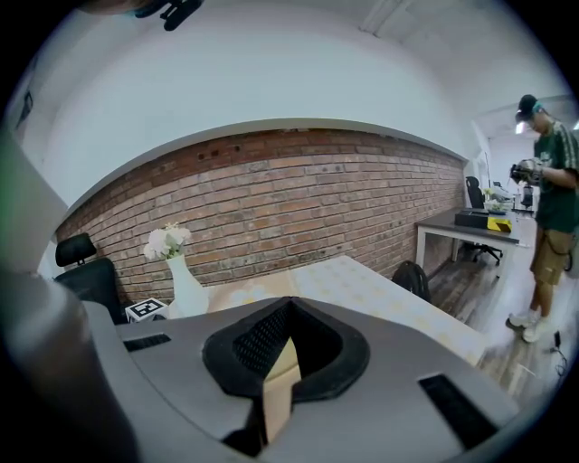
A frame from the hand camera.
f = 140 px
the spot at pixel <397, 149> vs the vase @ <185, 285> depth delta = 45.6cm
the spot at pixel <316, 149> vs the spot at pixel <216, 109> depth delta = 24.3cm
depth of the spot at pixel <202, 145> = 58.6cm
the spot at pixel <280, 240> distance from lens = 72.7cm
measured distance the spot at pixel <265, 151> to the vase @ <185, 285> = 68.3cm
